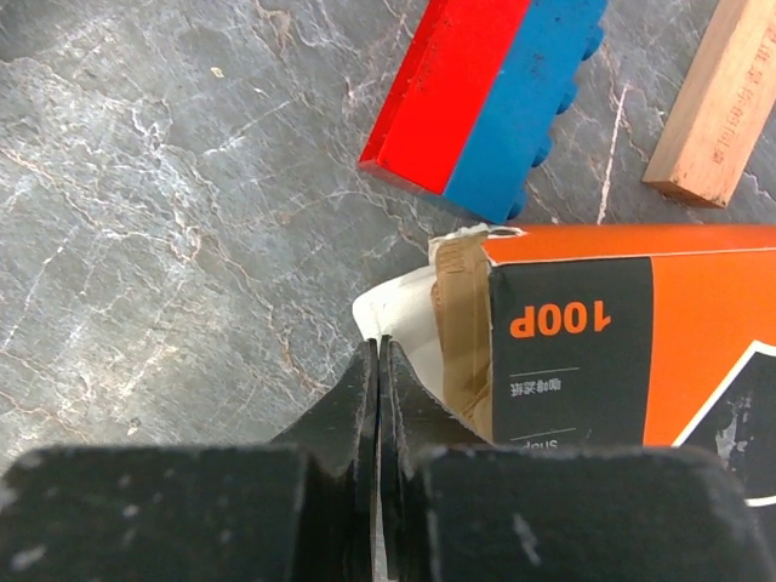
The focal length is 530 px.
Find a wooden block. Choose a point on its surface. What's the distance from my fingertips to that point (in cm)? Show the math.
Where the fingertips would meet: at (379, 351), depth ≈ 15.0 cm
Wooden block: at (757, 29), depth ≈ 16.2 cm
Ahead = object depth - fingertip depth = 16.2 - 15.0 = 1.2 cm
Right of the fingertips ≈ 11.7 cm
Down from the fingertips ≈ -9.9 cm
Distance = √(ahead² + right² + down²) = √(1.2² + 11.7² + (-9.9)²) = 15.4 cm
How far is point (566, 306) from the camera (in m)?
0.124
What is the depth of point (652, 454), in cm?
3.4
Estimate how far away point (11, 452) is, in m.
0.155
